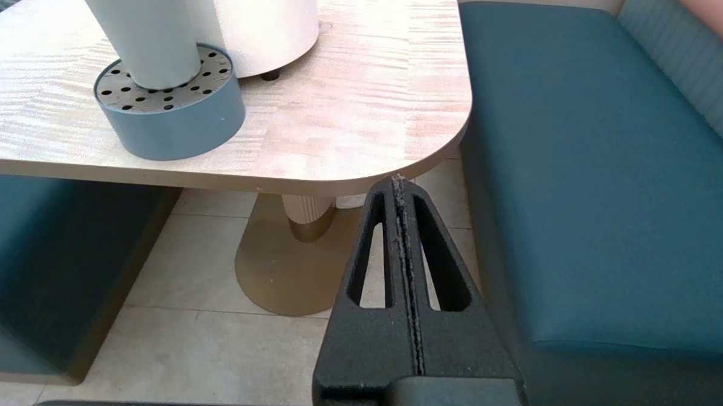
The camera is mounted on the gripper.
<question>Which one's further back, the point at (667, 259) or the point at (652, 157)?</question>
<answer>The point at (652, 157)</answer>
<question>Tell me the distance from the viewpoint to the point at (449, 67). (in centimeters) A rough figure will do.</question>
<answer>41 centimeters</answer>
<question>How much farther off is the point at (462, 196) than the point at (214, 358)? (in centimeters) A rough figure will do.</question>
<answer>31 centimeters</answer>
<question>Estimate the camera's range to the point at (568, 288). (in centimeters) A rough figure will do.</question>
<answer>57 centimeters</answer>
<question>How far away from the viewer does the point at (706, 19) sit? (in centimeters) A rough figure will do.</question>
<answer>87 centimeters</answer>
